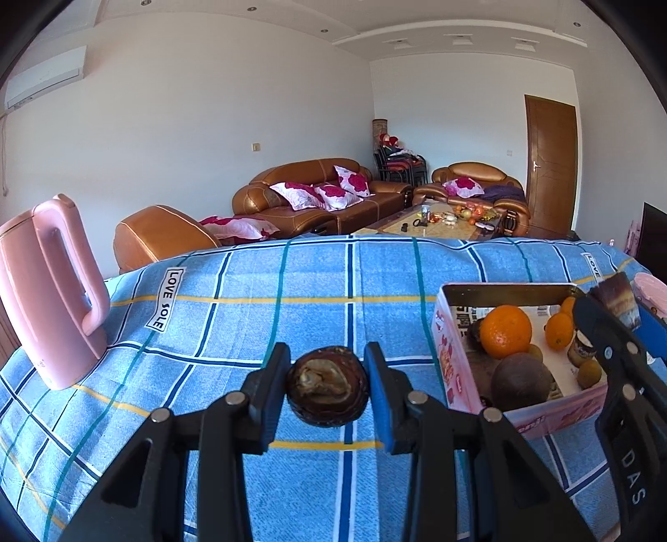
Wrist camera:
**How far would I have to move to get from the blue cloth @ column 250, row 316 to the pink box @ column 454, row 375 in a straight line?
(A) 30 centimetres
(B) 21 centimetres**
B

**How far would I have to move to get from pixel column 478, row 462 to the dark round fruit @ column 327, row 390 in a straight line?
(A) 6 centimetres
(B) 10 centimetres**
A

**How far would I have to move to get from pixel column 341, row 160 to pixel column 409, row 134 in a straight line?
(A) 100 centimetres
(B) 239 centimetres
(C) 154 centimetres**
C

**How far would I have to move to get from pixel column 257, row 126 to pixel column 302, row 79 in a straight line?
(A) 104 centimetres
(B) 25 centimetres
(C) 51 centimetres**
A

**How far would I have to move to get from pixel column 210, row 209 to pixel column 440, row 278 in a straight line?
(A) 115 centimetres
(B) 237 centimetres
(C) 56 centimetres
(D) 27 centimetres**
B

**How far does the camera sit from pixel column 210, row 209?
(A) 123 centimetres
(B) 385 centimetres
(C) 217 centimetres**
C

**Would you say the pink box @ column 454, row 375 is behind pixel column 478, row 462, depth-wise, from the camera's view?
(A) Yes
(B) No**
A

